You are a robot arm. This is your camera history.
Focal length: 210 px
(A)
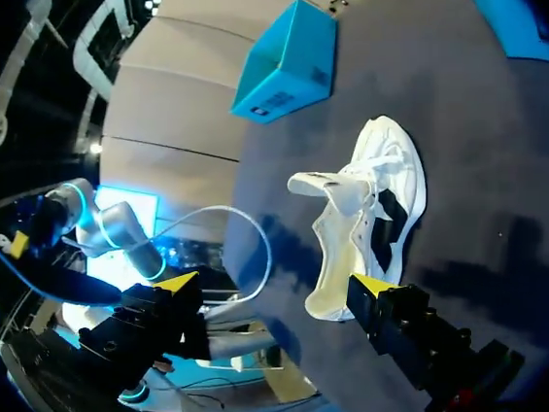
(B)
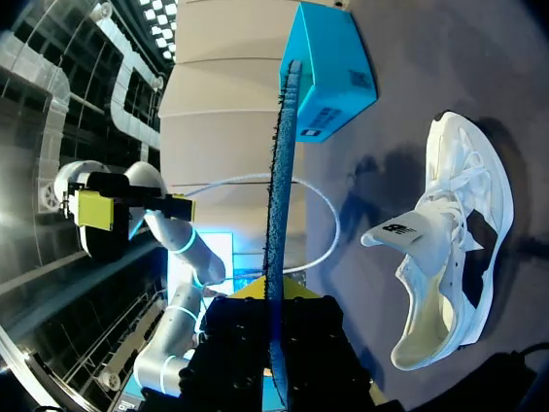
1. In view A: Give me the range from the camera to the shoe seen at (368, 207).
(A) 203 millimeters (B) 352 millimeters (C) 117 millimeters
A
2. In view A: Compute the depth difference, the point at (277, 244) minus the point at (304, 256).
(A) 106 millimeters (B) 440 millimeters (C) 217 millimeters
A
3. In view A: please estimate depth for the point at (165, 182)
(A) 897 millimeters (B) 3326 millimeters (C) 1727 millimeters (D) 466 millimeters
C
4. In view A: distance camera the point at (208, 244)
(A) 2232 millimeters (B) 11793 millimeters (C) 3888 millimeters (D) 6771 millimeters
A
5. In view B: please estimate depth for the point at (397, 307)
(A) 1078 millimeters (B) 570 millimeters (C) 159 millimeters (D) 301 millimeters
D
